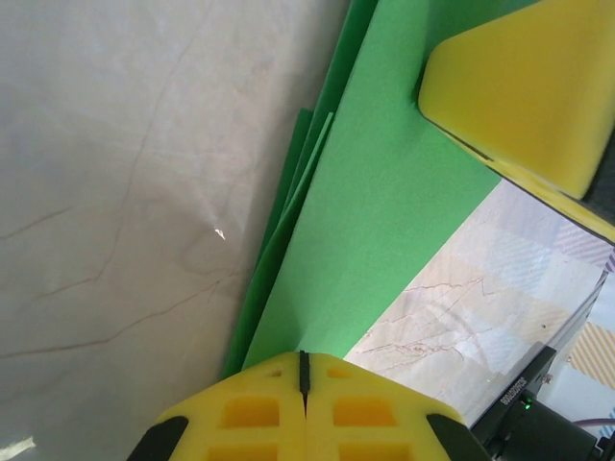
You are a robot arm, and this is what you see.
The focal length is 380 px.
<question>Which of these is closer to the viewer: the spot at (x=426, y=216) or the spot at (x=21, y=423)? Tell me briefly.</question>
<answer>The spot at (x=21, y=423) is in front.</answer>
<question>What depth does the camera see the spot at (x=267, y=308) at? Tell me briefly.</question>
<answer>8.2 cm, roughly.</answer>
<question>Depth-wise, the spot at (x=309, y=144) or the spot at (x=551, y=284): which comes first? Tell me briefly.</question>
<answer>Pretty sure it's the spot at (x=309, y=144).</answer>
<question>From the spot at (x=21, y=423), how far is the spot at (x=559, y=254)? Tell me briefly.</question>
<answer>Around 31.1 cm.</answer>
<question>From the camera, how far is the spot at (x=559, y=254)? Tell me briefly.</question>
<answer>I'd estimate 26.8 cm.</answer>
